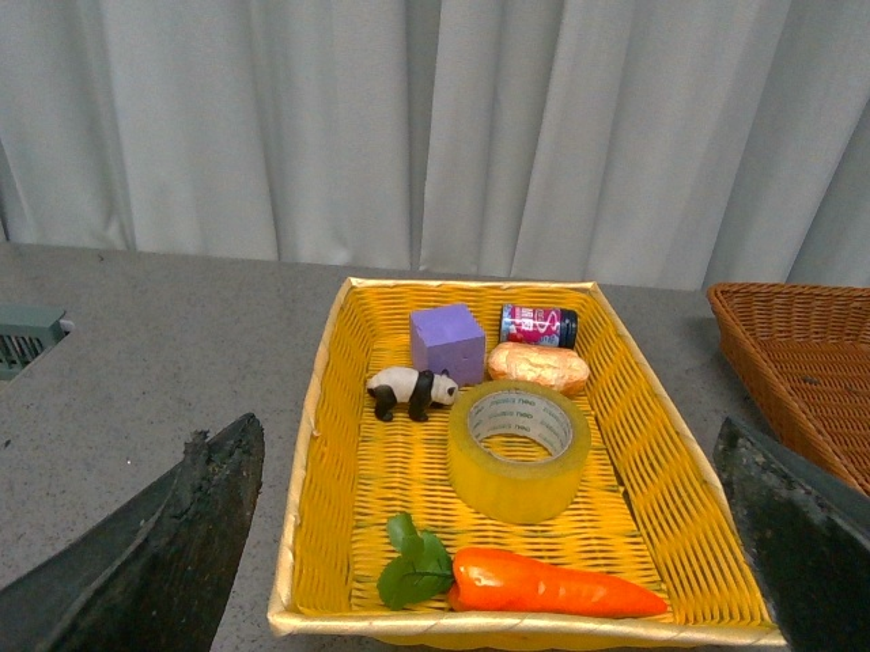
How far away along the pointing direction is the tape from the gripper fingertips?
Approx. 19.9 centimeters
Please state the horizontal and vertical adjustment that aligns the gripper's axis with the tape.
4.4 centimeters right / 21.7 centimeters down
